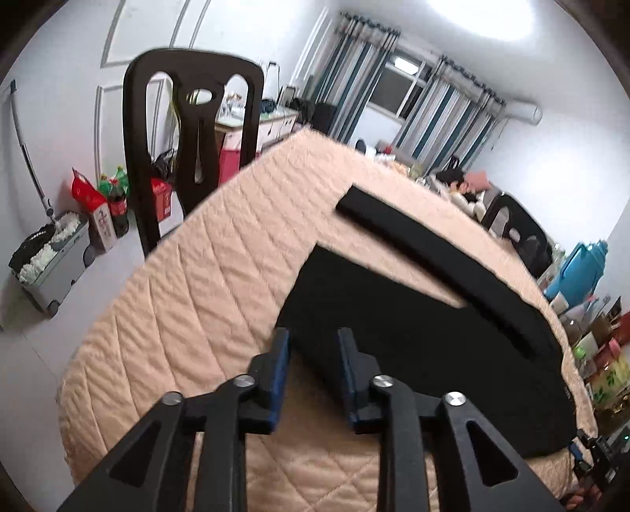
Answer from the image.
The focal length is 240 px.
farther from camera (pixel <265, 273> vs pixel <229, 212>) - Pixel <229, 212>
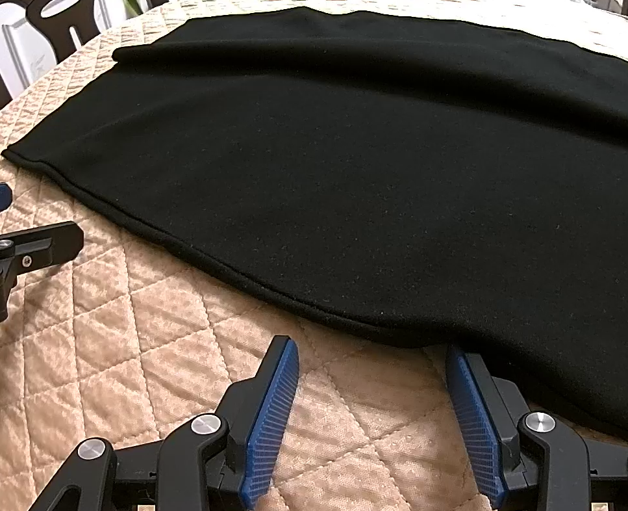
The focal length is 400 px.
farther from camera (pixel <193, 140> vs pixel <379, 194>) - Pixel <193, 140>
